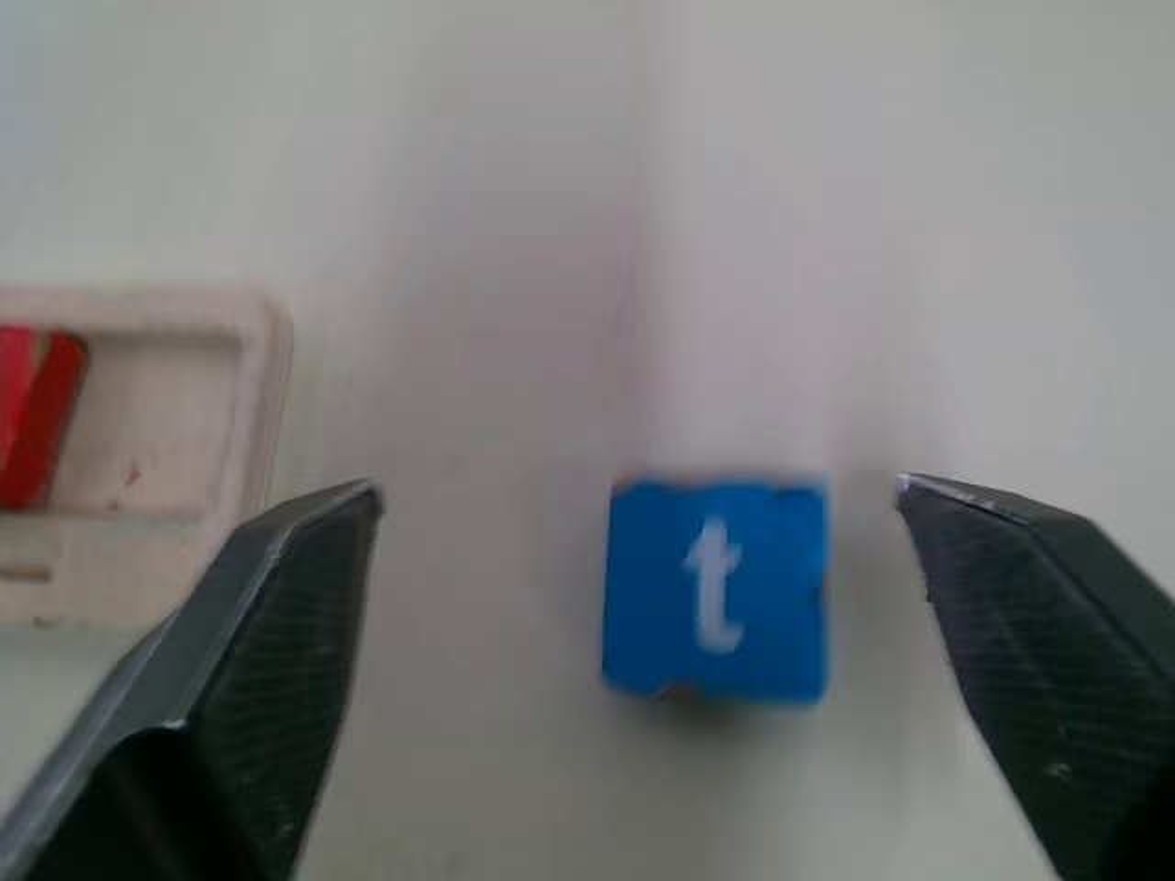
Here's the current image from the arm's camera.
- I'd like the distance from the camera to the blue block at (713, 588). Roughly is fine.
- Maybe 10 centimeters.
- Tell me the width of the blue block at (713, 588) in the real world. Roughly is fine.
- Somewhere near 3 centimeters.
